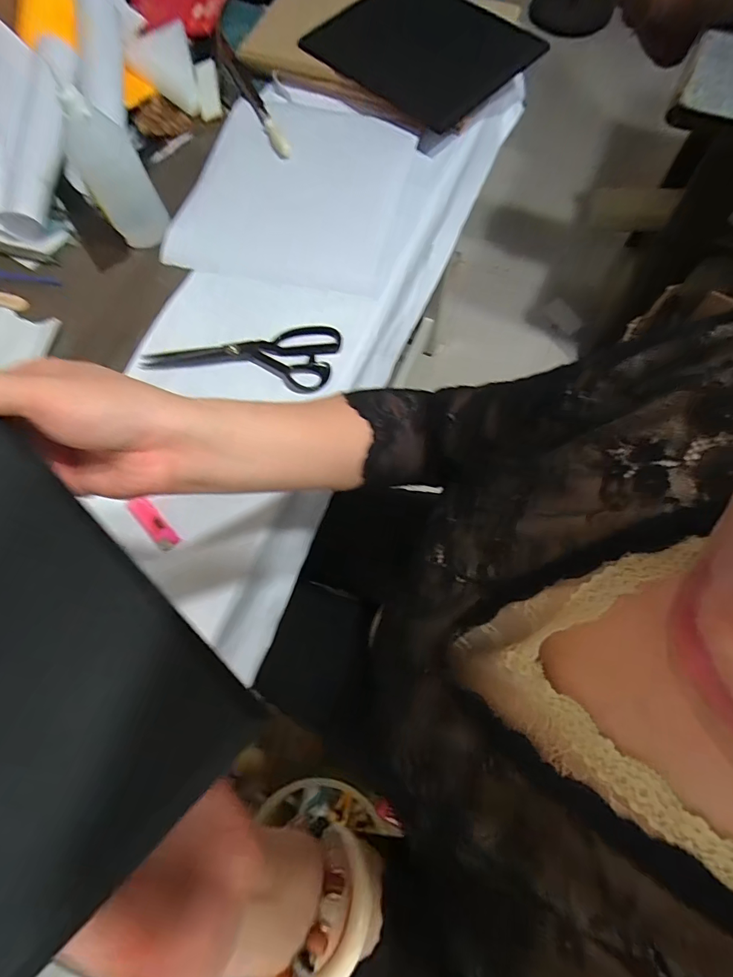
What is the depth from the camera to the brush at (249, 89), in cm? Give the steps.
Opposite edges: (215, 37), (287, 159)
Actual span parallel to the image plane ≈ 22.4 cm
Span in pixels = √((287 − 215)² + (159 − 37)²) = 142 px
Focal length ≈ 440 px
Distance from the camera = focal length × actual span ÷ span in pixels = 440 × 22.4 ÷ 142 = 69.4 cm
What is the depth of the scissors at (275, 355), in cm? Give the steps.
Opposite edges: (141, 368), (340, 334)
Actual span parallel to the image plane ≈ 25.5 cm
Span in pixels = √((340 − 141)² + (368 − 334)²) = 202 px
Distance from the camera = focal length × actual span ÷ span in pixels = 440 × 25.5 ÷ 202 = 55.5 cm
